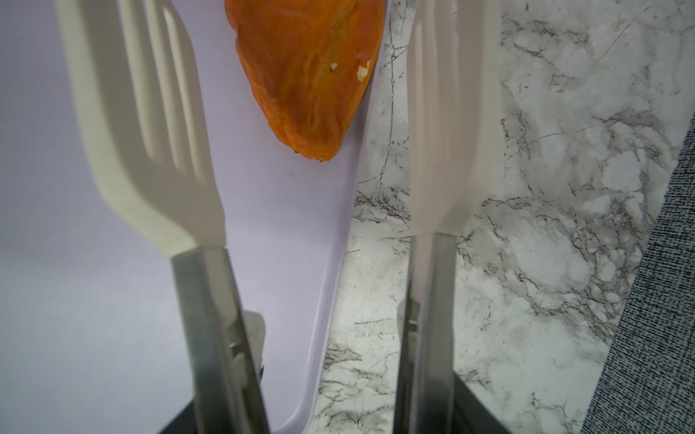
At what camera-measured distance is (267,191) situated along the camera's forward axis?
0.541 feet

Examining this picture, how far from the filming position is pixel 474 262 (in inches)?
8.52

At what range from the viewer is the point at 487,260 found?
0.220 metres

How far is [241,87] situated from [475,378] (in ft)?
1.001

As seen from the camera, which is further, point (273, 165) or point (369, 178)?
point (369, 178)

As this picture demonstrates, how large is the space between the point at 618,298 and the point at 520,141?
216 mm

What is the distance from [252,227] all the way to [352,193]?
7.1 centimetres

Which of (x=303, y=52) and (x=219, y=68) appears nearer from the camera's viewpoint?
(x=303, y=52)

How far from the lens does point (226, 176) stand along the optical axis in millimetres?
158

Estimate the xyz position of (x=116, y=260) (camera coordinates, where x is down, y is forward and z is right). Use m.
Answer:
(0.030, 0.149, -0.136)

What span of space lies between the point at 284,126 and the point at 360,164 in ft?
0.186

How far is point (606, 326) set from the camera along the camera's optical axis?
0.882ft

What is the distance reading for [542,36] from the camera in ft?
0.684

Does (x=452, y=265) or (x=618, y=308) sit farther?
(x=618, y=308)

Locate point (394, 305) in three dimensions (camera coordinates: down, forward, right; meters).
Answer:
(0.075, 0.201, 0.047)

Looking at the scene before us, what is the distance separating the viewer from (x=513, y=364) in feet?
0.791

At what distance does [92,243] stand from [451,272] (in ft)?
0.638

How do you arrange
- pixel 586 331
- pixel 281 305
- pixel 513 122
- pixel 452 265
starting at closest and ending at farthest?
1. pixel 452 265
2. pixel 281 305
3. pixel 513 122
4. pixel 586 331

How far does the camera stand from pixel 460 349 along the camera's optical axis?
22.3 cm

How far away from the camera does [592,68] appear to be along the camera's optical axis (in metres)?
0.225

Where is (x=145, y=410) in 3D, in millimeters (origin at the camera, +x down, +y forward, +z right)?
(127, 162, -128)

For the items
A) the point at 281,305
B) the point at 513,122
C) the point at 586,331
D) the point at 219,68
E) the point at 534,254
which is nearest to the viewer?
the point at 219,68

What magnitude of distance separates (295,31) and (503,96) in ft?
0.599
